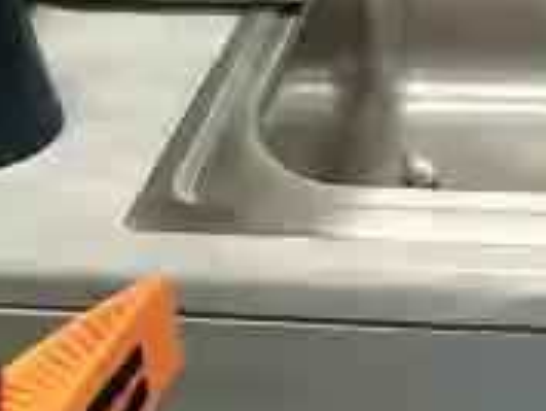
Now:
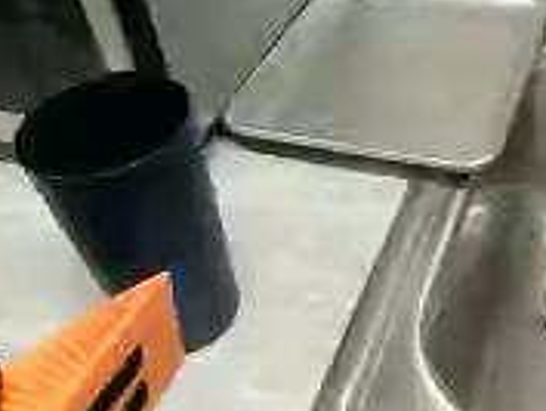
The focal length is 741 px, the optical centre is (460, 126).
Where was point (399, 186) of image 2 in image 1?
[227, 23]
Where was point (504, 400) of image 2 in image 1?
hidden
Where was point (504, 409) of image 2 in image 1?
hidden
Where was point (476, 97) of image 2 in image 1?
out of view
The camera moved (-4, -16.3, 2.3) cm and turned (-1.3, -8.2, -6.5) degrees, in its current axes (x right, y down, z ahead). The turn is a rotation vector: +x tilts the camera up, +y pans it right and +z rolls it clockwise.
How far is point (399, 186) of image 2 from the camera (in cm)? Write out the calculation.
In image 1: (227, 23)
Lens distortion: small
Corrected for the turn = (227, 23) rotated by (1.3, 8.2, 6.5) degrees = (352, -10)
Parallax in y = -10 - 186 = -196 px
Pixels from centre = -10 - 126 = -136 px
Depth = (focal length * move down - pixels from centre * move ahead) / parallax = (741 * (-16.3) - (-136) * 2.3) / (-196) = (-12078.3 - (-312.8)) / (-196) = -11765.5 / (-196) = 60.0 cm
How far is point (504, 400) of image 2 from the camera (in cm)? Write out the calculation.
In image 1: hidden, so can't triangulate
Estimated depth ~ 67.7 cm
